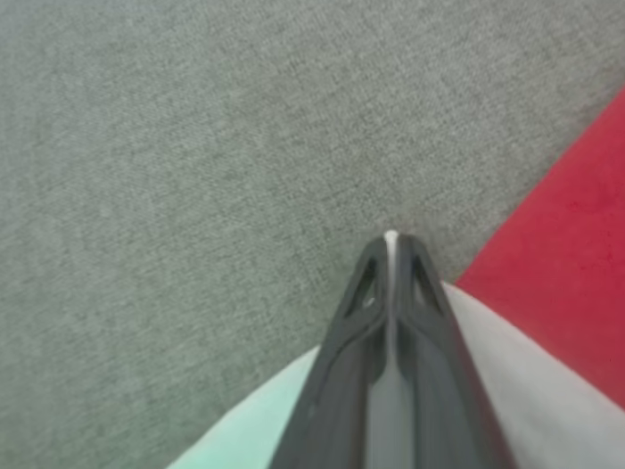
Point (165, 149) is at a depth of 128 millimetres.
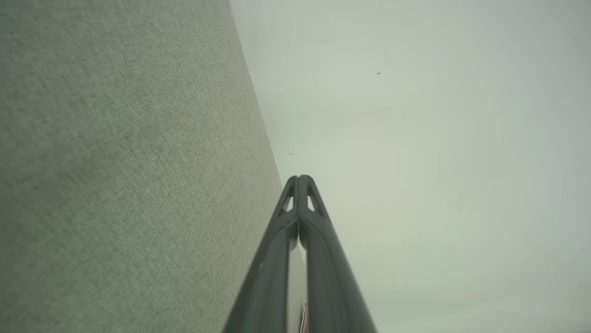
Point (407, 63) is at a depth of 464 millimetres.
